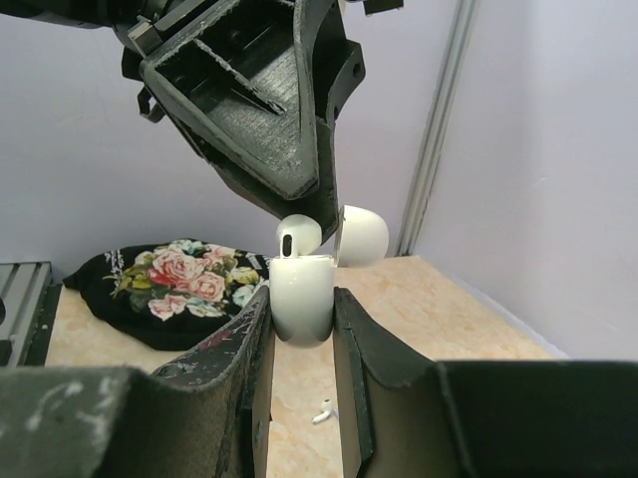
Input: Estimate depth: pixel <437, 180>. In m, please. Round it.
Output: Approximately 0.88 m.
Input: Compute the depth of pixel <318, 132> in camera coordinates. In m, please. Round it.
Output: Approximately 0.17 m.
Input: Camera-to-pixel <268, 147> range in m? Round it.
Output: Approximately 0.14 m.
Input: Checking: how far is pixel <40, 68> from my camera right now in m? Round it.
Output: Approximately 0.54 m.
